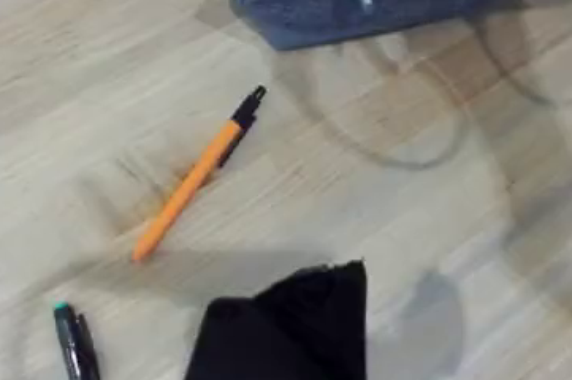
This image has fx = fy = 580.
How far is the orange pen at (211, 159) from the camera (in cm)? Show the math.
True size ~ 14.6 cm
Edge pixels: (136, 260), (265, 89)
Size in pixels = sqrt((265 - 136)**2 + (260 - 89)**2) = 214 px
Distance from the camera = focal length * true size / size in pixels = 580 * 14.6 / 214 = 39.6 cm
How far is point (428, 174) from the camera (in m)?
0.443
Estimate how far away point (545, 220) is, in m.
0.467
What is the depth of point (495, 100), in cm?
46.7
